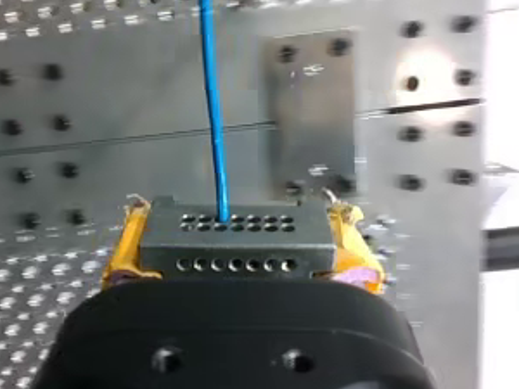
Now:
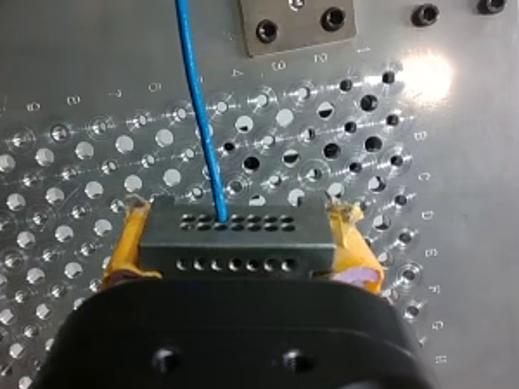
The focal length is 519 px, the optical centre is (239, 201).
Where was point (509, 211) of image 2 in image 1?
[469, 327]
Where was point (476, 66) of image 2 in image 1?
[449, 221]
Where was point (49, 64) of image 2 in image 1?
[129, 196]
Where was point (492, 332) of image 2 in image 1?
out of view
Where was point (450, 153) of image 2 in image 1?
[426, 281]
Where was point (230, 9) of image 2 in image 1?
[268, 167]
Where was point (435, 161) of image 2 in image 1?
[414, 286]
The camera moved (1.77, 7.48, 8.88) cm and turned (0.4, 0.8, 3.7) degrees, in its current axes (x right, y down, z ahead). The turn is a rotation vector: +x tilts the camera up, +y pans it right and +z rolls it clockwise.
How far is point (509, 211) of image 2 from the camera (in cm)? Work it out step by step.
Same point in image 1: (469, 327)
Lens distortion: small
With the camera's turn undone = (469, 327) rotated by (-0.4, -0.8, -3.7) degrees = (468, 315)
Disparity in y = 315 − 211 = 104 px
Pixels from centre = 315 − 201 = 114 px
Depth = (focal length × move down − pixels from centre × move ahead) / disparity = (519 × 7.48 − 114 × 8.88) / 104 = (3882.12 − 1012.32) / 104 = 2869.8 / 104 = 27.6 cm
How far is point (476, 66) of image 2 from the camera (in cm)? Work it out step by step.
Same point in image 1: (449, 221)
Lens distortion: small
With the camera's turn undone = (449, 221) rotated by (-0.4, -0.8, -3.7) degrees = (442, 211)
Disparity in y = 211 − 66 = 145 px
Pixels from centre = 211 − 201 = 10 px
Depth = (focal length × move down − pixels from centre × move ahead) / disparity = (519 × 7.48 − 10 × 8.88) / 145 = (3882.12 − 88.8) / 145 = 3793.32 / 145 = 26.2 cm
